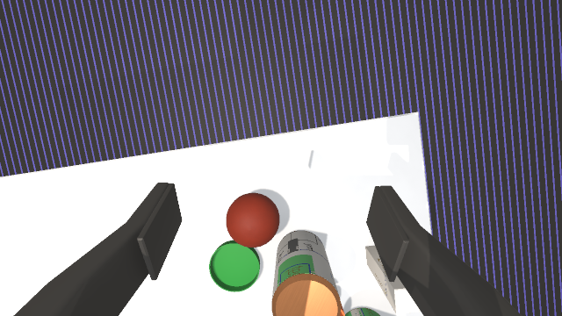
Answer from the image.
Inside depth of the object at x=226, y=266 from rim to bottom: 0.4 in
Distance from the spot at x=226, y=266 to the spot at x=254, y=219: 4.6 in
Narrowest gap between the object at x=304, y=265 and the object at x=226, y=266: 1.0 in
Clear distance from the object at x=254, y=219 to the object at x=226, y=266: 0.6 in
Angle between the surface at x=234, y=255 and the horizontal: 0°
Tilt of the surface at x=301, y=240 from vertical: 0°
